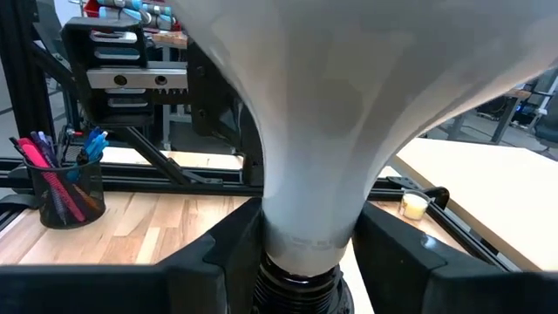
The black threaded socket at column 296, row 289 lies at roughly 9.9 centimeters from the camera.
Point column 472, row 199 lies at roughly 63.6 centimeters from the camera.
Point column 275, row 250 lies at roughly 9.4 centimeters from the camera.
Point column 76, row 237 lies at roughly 37.9 centimeters from the camera.
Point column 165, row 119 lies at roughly 216.9 centimeters from the camera.
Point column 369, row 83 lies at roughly 5.8 centimeters from the camera.
